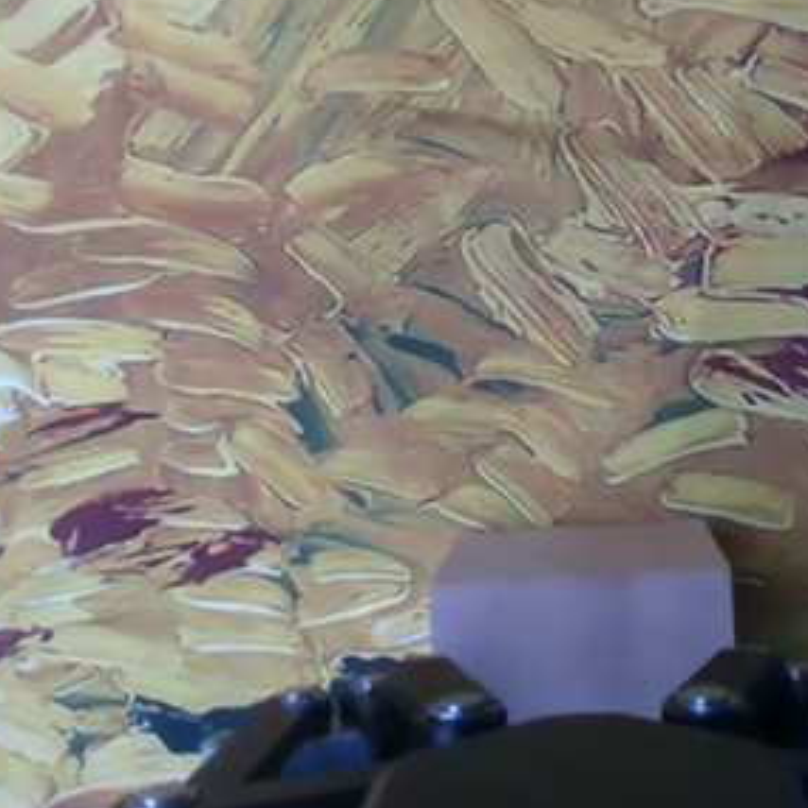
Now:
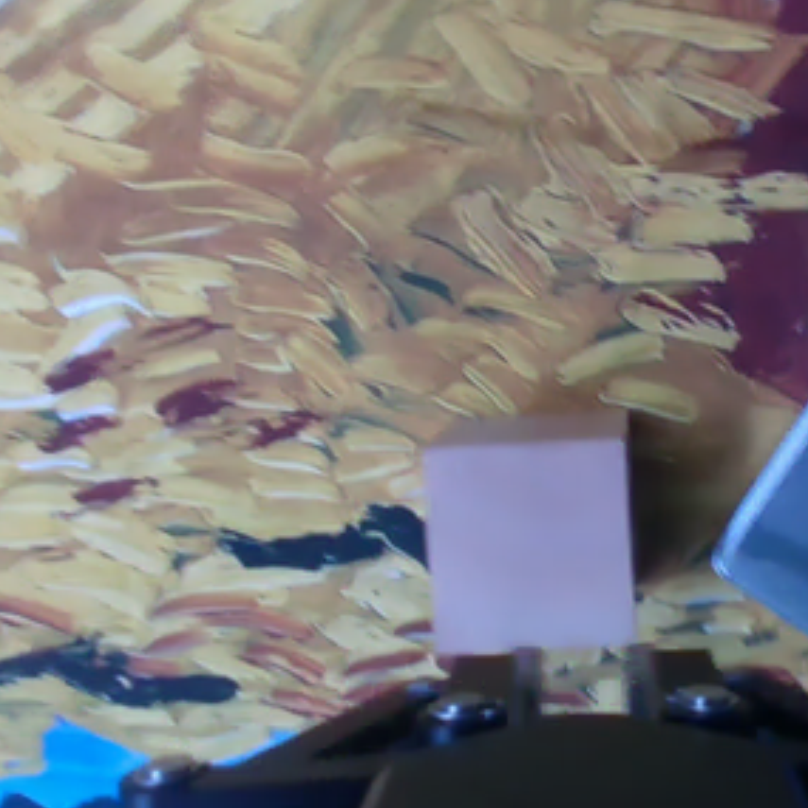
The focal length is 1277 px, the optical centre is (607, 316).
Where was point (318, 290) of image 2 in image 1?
[277, 363]
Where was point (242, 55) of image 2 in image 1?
[177, 53]
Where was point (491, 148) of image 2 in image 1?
[511, 168]
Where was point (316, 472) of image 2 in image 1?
[270, 613]
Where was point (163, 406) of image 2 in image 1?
[60, 528]
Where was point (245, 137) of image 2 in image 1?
[179, 161]
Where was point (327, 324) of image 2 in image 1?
[288, 409]
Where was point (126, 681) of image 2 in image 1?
out of view
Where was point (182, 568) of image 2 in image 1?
[84, 753]
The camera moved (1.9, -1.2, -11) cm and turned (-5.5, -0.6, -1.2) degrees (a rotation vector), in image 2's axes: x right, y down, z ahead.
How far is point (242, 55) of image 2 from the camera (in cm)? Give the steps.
Match in image 1: (177, 53)
Lens distortion: small
Corrected for the turn = (177, 53) rotated by (5.5, 0.6, 1.2) degrees = (188, -86)
Parallax in y = -86 - 55 = -141 px
Pixels from centre = -86 - 316 = -402 px
Depth = (focal length × move down - pixels from centre × move ahead) / parallax = (1277 × (-1.2) - (-402) × (-11)) / (-141) = (-1532.4 - 4422) / (-141) = -5954.4 / (-141) = 42.2 cm
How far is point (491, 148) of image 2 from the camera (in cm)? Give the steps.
Match in image 1: (511, 168)
Lens distortion: small
Corrected for the turn = (511, 168) rotated by (5.5, 0.6, 1.2) degrees = (527, 40)
Parallax in y = 40 - 148 = -108 px
Pixels from centre = 40 - 316 = -276 px
Depth = (focal length × move down - pixels from centre × move ahead) / parallax = (1277 × (-1.2) - (-276) × (-11)) / (-108) = (-1532.4 - 3036) / (-108) = -4568.4 / (-108) = 42.3 cm
